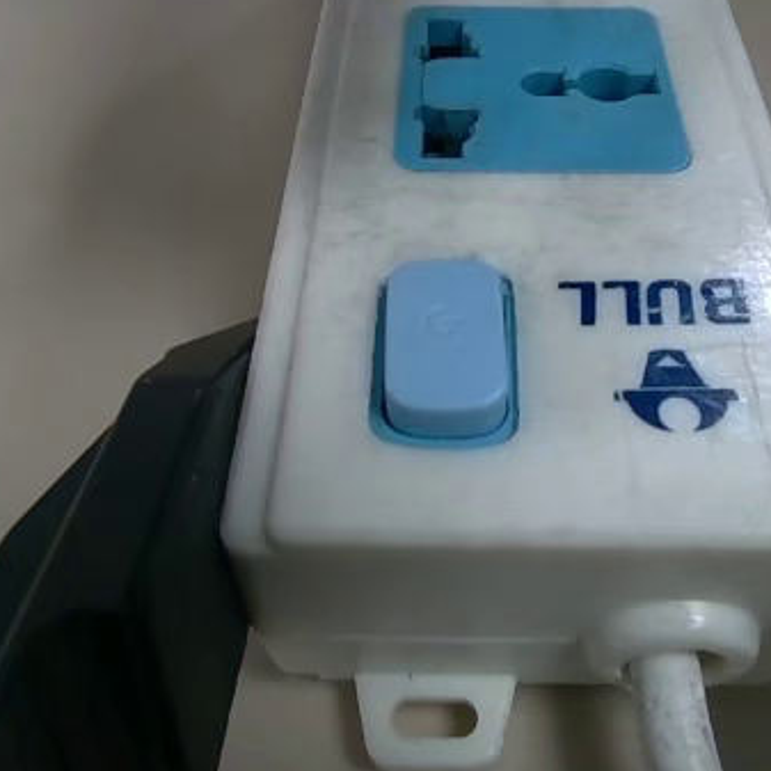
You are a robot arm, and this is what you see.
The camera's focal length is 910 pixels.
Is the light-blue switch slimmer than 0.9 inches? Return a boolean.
true
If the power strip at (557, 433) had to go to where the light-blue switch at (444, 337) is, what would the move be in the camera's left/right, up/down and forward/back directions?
0.4 inches to the left, 0.3 inches up and 0.1 inches forward
